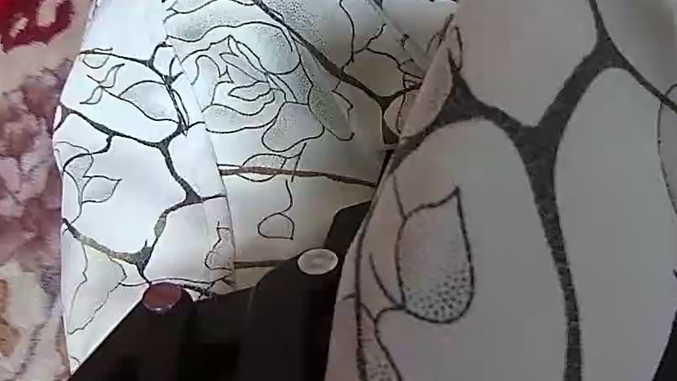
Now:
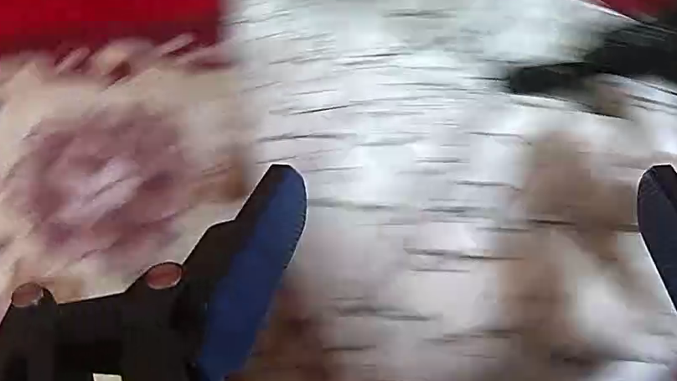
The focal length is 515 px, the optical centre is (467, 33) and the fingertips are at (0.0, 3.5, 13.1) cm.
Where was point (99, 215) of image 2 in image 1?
[26, 202]
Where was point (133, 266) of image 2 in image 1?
[44, 260]
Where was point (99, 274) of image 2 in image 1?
[22, 274]
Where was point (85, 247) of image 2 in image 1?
[13, 244]
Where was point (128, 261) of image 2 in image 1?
[44, 255]
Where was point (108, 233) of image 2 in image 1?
[31, 224]
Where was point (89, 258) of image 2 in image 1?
[16, 255]
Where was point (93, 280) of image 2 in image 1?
[17, 280]
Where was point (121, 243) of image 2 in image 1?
[39, 235]
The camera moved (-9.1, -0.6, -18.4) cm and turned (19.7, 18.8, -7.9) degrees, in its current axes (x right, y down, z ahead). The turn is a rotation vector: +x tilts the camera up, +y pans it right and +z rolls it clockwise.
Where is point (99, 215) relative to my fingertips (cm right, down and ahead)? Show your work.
Match in image 1: (26, 202)
Lens distortion: too large to triangulate
Depth by eye ≈ 24.4 cm
Right of the camera ≈ -22.8 cm
Down from the camera ≈ 11.2 cm
From the fingertips = (right, down, depth) − fingertips = (-22.8, 11.2, 24.4) − (0.0, 3.5, 13.1) = (-22.8, 7.7, 11.3) cm
Would the fingertips close on that exact spot? no
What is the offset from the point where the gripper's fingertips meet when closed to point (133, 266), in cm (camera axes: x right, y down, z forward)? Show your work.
Match in image 1: (44, 260)
Lens distortion: too large to triangulate
Depth by eye ≈ 22.5 cm
Right of the camera ≈ -18.9 cm
Down from the camera ≈ 13.2 cm
From the fingertips = (right, down, depth) − fingertips = (-18.9, 13.2, 22.5) − (0.0, 3.5, 13.1) = (-18.9, 9.7, 9.4) cm
Would the fingertips close on that exact spot? no
